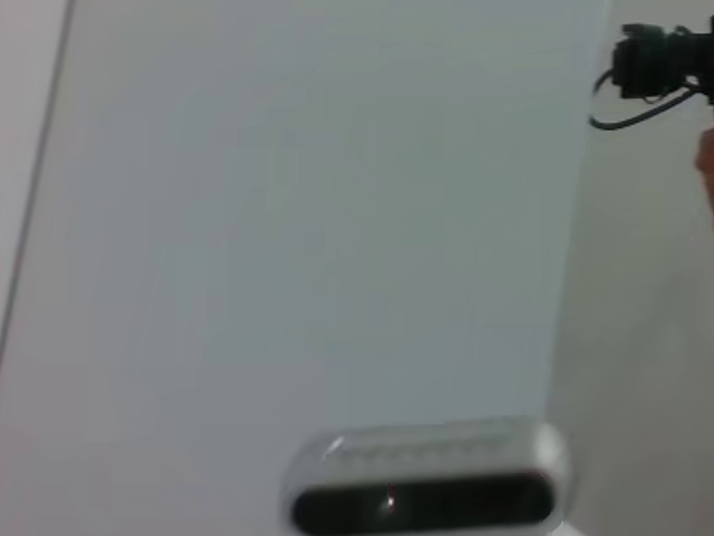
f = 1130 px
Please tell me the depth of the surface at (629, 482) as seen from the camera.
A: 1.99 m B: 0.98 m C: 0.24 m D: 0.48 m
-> A
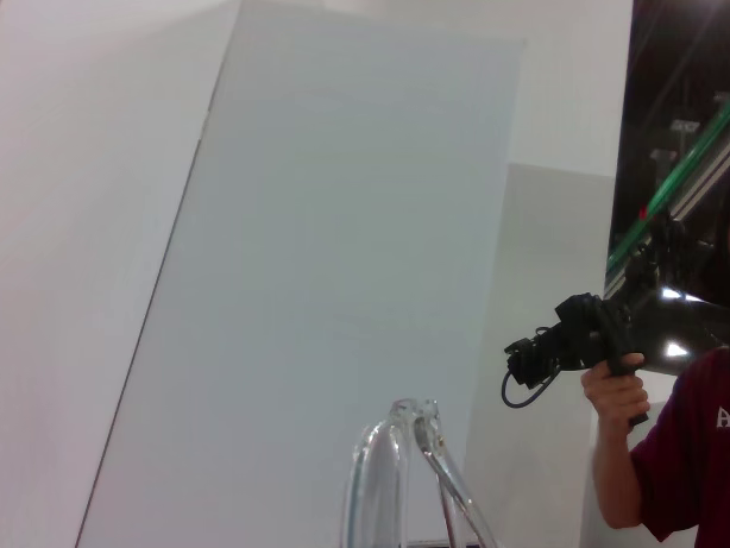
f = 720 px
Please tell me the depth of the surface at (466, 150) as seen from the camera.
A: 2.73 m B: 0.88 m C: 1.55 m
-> B
